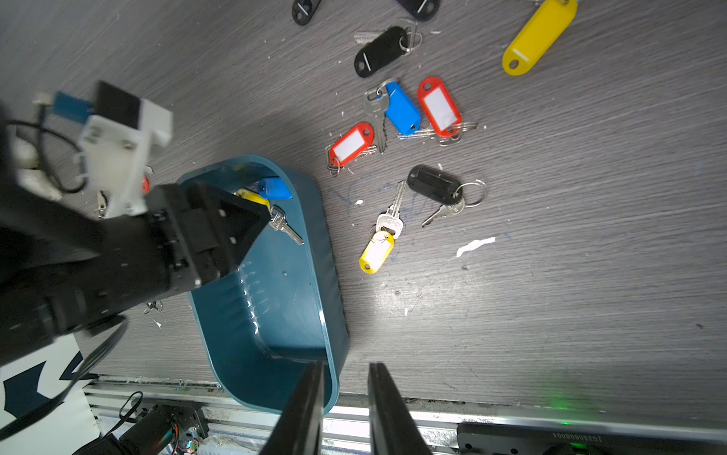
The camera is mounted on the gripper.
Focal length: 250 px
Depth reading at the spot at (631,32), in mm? 165mm.
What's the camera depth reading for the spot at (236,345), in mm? 319mm.
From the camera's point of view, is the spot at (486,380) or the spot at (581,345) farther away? The spot at (486,380).
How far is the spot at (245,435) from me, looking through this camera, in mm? 414mm.
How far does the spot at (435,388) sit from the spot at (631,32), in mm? 311mm.
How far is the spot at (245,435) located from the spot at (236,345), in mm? 203mm.
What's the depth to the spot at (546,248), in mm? 207mm.
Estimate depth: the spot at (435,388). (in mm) 272mm.
